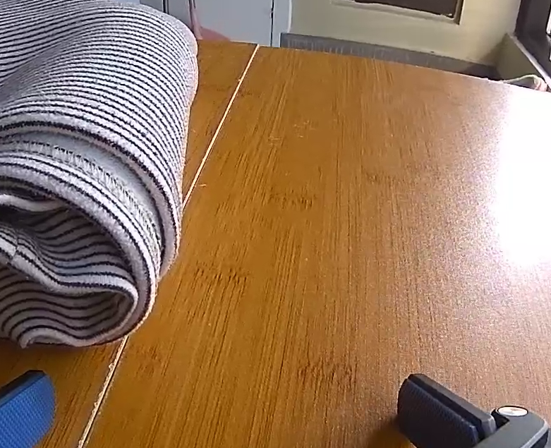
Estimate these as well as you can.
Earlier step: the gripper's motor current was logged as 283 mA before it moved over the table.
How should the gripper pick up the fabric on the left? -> Pinch a thick fold of the fabric gently and lift it slowly so that it doesn't come undone.
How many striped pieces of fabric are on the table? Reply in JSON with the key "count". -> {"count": 1}
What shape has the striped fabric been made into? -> It is folded or rolled into a thick bundle with rounded edges.
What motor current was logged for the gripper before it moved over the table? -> 283 mA
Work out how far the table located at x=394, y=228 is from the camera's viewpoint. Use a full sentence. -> Seen from the camera, the table located at x=394, y=228 lies at a depth of 227 mm.
